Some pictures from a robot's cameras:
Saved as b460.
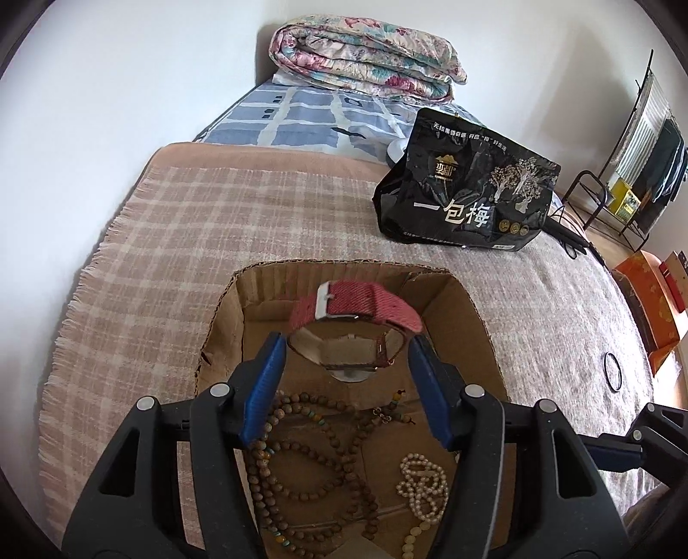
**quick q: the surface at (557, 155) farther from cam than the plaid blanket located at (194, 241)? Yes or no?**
yes

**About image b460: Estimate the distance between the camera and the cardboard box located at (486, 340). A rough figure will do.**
About 16cm.

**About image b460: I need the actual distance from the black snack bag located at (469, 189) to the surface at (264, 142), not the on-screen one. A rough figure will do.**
It comes to 37cm.

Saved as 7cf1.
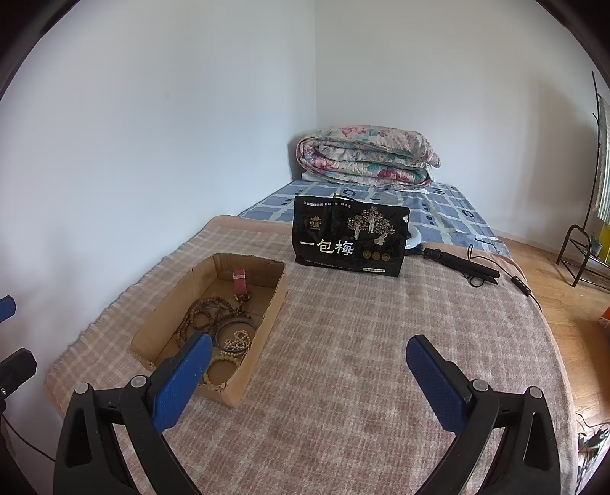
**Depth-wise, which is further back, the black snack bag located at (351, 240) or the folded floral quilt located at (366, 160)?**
The folded floral quilt is farther.

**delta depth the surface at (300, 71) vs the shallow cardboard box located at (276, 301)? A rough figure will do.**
It's 67cm farther away.

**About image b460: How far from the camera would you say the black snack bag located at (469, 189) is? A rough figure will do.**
About 26cm.

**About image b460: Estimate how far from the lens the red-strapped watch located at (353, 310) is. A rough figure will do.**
It's about 10cm away.

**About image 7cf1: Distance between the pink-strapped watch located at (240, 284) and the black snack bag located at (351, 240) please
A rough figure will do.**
roughly 24cm

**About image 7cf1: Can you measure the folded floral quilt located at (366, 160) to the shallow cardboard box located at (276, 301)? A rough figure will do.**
Roughly 100cm in a straight line.

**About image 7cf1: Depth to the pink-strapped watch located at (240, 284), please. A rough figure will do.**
Looks like 38cm.

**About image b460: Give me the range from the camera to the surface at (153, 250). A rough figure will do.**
Approximately 22cm.

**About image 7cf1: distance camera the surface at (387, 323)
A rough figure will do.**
37cm, roughly.

